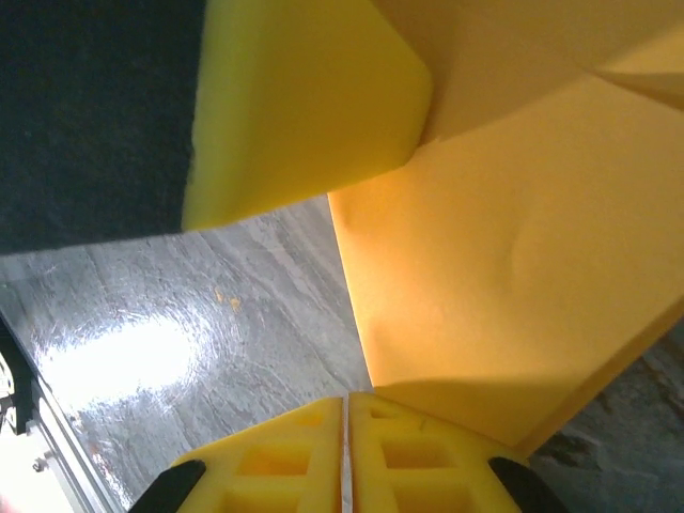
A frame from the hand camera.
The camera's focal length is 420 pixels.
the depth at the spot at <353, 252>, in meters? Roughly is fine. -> 0.09 meters
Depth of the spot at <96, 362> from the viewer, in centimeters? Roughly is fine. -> 20 centimeters
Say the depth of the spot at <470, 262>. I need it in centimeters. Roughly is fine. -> 7 centimeters
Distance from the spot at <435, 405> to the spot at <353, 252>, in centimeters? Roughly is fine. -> 3 centimeters
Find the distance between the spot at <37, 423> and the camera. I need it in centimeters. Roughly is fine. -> 30 centimeters
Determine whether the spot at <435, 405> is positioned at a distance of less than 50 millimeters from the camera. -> No
